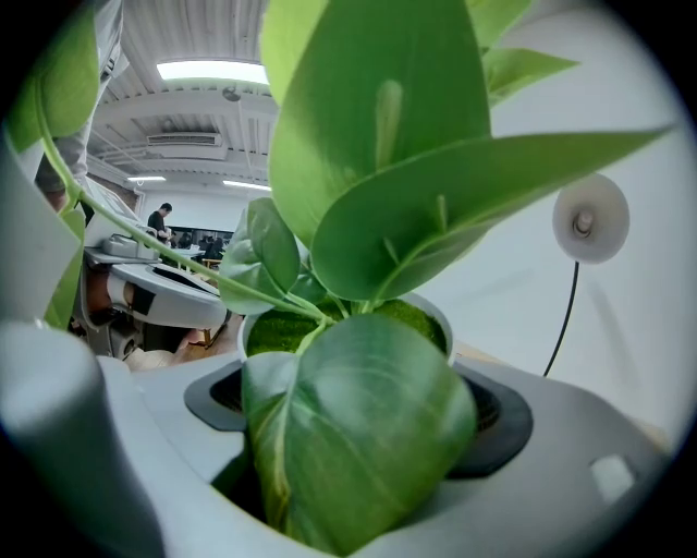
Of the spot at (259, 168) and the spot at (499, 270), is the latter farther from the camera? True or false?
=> False
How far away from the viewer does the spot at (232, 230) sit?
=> Its depth is about 4.0 metres.
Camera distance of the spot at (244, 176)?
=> Estimated at 3.6 metres.
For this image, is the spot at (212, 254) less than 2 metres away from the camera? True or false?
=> False
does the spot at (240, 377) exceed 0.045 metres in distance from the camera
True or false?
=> True
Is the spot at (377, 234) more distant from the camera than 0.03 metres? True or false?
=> True
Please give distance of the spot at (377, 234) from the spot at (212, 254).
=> Just about 4.6 metres.
